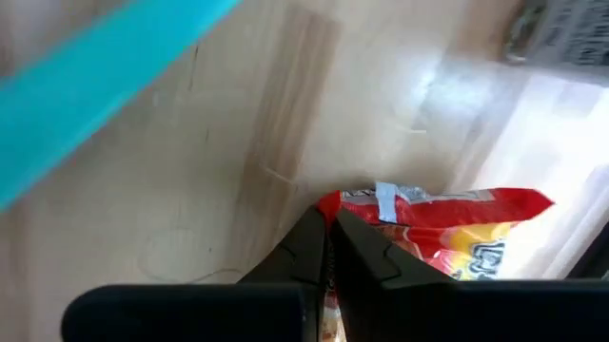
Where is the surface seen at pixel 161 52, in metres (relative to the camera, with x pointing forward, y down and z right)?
(0.068, -0.026, -0.031)

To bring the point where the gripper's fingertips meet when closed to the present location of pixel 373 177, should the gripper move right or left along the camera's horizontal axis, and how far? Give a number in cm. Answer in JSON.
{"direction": "right", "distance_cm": 1.9}

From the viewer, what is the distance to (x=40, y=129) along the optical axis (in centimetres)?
6.4

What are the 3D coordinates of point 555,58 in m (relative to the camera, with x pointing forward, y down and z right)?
(0.106, -0.039, 0.087)

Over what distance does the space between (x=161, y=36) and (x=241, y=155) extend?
4.2cm

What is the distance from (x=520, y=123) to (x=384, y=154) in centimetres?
8.4

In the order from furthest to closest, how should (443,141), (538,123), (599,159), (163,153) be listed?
(599,159)
(538,123)
(443,141)
(163,153)

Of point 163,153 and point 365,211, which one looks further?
point 365,211

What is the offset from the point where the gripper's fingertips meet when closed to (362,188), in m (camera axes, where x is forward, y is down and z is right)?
(0.020, -0.011, 0.014)

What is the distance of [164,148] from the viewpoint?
0.290 ft

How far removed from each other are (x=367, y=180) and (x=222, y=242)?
62mm

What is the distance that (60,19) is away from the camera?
67mm

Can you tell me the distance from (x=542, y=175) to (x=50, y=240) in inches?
9.55

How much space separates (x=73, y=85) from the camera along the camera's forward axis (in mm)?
64

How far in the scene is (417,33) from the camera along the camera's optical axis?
0.352 ft

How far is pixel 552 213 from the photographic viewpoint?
0.720 ft

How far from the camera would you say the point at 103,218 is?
90mm

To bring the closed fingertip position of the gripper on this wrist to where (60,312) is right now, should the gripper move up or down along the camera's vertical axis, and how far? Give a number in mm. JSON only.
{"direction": "down", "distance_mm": 26}

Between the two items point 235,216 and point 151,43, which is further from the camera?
point 235,216

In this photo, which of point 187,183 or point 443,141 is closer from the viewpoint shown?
point 187,183

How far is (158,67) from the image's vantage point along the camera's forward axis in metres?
0.07

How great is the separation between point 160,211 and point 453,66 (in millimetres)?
119

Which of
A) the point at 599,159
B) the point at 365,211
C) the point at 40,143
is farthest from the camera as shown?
the point at 599,159

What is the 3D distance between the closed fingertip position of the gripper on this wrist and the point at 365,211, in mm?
13

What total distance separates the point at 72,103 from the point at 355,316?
0.275ft

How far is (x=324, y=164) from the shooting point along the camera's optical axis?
115mm

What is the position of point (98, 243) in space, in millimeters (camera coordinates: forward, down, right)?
(92, 22, -61)
